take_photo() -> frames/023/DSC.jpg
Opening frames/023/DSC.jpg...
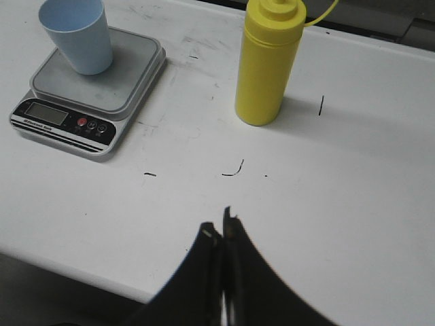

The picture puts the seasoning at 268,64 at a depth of 14 in.
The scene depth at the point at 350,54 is 21 in.
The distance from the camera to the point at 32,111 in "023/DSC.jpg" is 17 in.
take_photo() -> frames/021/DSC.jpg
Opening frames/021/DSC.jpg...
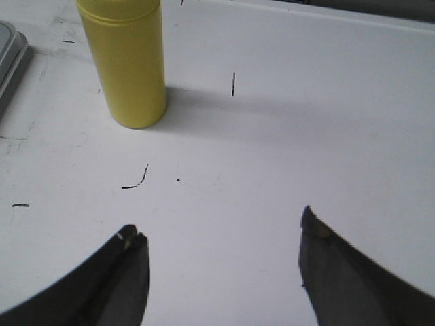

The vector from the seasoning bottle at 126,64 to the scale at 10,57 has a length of 7 in.
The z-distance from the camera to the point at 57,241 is 12 in.
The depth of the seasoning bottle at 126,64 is 11 in.
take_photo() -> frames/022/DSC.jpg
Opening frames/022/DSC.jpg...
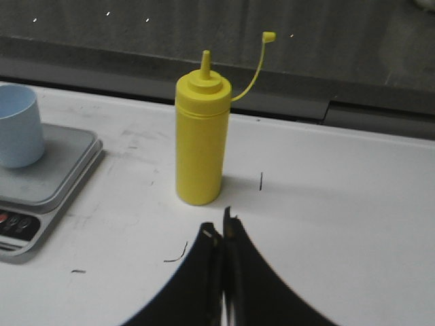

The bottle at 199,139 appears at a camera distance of 14 in.
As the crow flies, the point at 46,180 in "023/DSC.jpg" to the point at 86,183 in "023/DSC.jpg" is 2 in.
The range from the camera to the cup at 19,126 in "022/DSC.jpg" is 15 in.
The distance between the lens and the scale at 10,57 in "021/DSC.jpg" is 14 in.
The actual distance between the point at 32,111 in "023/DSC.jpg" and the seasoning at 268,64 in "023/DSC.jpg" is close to 12 in.
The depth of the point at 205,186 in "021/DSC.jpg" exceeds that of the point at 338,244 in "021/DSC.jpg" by 10 in.
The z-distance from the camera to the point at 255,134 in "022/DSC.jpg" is 23 in.
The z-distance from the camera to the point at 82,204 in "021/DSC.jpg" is 13 in.
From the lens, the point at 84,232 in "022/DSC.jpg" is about 16 in away.
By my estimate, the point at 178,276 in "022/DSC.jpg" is 3 in from the camera.
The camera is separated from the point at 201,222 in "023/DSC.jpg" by 16 in.
